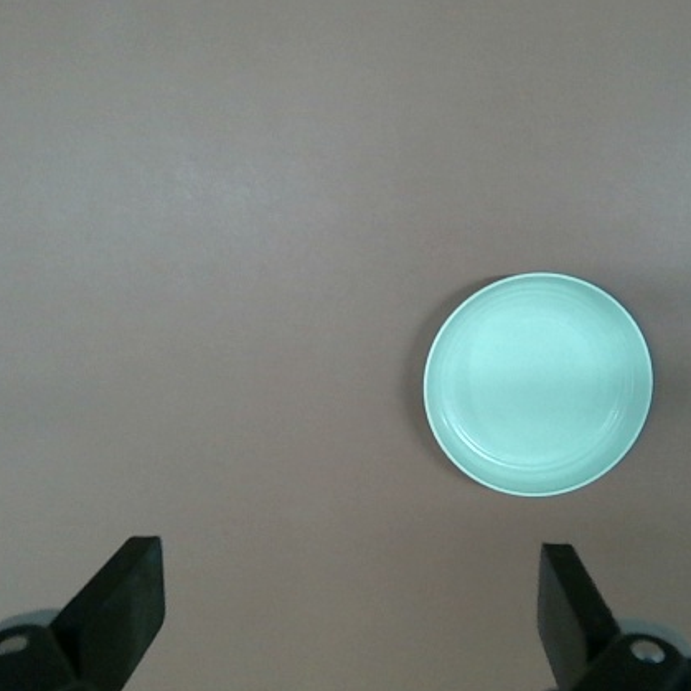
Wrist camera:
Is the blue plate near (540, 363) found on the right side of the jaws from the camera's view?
Yes.

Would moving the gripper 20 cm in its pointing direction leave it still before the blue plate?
Yes.

